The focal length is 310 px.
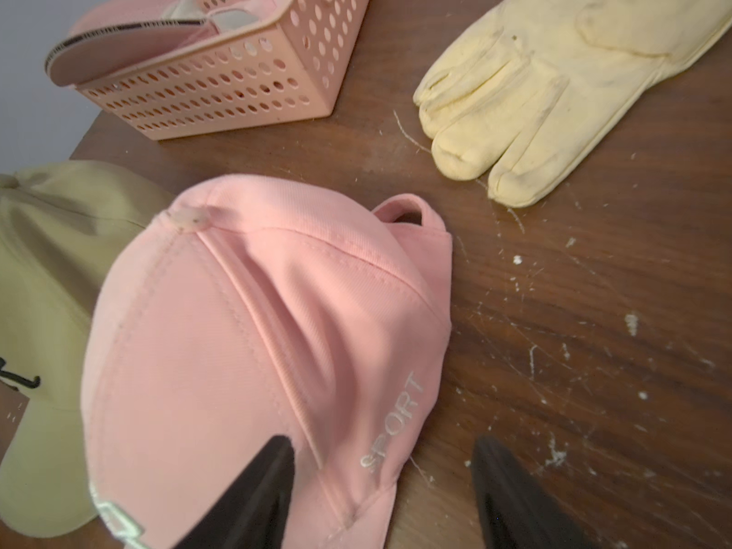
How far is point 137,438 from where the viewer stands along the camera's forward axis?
0.346 ft

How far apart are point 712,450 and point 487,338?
0.299 ft

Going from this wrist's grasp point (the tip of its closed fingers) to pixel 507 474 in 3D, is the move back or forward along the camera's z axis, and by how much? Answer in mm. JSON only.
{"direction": "back", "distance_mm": 27}

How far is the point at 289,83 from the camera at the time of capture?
0.251 meters

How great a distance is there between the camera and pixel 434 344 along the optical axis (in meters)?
0.152

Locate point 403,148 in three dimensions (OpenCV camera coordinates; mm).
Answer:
(29, -89, 235)

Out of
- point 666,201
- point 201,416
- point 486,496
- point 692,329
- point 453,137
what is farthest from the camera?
point 453,137

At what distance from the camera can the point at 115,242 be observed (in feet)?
0.639

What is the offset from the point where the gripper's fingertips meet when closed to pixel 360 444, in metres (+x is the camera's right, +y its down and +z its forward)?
(-0.003, 0.016, 0.034)

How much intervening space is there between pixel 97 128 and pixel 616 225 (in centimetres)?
68.0

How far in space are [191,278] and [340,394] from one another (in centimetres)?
6.8

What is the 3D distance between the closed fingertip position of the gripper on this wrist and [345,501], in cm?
5.1

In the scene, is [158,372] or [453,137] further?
[453,137]

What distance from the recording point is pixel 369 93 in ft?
0.890

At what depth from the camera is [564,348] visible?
0.151 metres

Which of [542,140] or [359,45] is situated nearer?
[542,140]

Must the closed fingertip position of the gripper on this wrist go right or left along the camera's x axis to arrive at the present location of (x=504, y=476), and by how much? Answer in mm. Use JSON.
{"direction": "right", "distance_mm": 30}

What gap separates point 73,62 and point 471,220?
1.158ft

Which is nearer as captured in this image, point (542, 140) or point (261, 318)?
point (261, 318)

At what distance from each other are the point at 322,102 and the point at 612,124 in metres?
0.207

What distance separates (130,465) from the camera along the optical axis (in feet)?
0.346

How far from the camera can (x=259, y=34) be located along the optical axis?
215 millimetres

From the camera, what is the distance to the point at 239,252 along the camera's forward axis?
11.6 cm

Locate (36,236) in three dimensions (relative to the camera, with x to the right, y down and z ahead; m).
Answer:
(-0.197, -0.021, 0.184)

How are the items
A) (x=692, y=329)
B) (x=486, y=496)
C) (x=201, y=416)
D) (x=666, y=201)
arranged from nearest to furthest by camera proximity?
(x=486, y=496) < (x=201, y=416) < (x=692, y=329) < (x=666, y=201)

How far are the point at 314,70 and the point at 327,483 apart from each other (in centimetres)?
26.2

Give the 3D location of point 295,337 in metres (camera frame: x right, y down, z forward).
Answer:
(-0.026, 0.022, 0.113)
